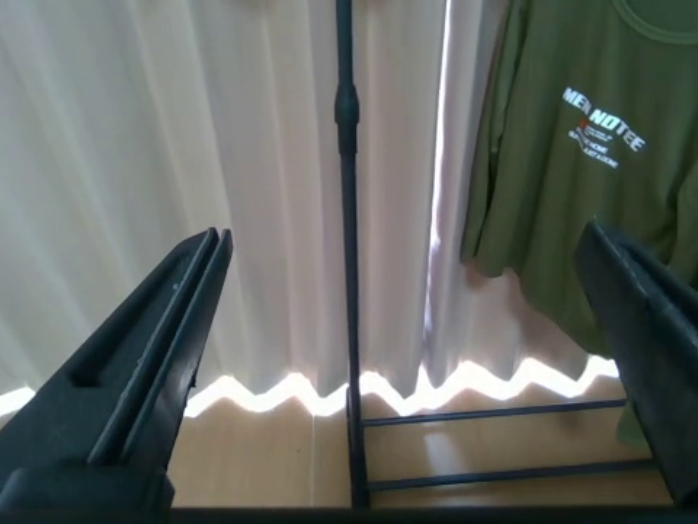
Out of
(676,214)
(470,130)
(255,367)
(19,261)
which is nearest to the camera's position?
(676,214)

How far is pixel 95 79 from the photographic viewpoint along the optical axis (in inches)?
31.10

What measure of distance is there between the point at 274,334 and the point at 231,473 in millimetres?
343

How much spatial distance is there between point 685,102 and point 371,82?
478 millimetres

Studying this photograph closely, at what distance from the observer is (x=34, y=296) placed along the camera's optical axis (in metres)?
1.080

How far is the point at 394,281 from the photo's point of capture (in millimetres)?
1070

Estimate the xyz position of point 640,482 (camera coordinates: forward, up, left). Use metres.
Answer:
(1.048, -0.499, -0.660)

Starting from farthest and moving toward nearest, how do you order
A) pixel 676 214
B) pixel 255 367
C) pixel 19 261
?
pixel 255 367 > pixel 19 261 > pixel 676 214

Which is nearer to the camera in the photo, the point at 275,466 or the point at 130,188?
the point at 130,188

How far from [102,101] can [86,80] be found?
3.8 cm

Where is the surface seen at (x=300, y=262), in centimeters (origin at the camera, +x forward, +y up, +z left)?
(105.5, -0.1, 10.5)

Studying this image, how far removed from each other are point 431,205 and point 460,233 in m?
0.098

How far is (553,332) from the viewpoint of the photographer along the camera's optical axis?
1172 mm

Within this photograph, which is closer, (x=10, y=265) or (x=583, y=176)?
(x=583, y=176)

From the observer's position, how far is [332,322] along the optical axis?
1.134m

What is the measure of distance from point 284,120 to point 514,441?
911 millimetres

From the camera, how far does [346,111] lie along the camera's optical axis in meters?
0.646

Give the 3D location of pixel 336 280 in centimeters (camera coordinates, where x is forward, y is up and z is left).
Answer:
(106.3, -3.9, 2.6)

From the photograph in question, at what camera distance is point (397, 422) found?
1.207m

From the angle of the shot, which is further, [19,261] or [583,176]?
[19,261]

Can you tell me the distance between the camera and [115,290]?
1.066m

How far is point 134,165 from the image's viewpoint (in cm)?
89.3

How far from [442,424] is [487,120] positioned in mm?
755
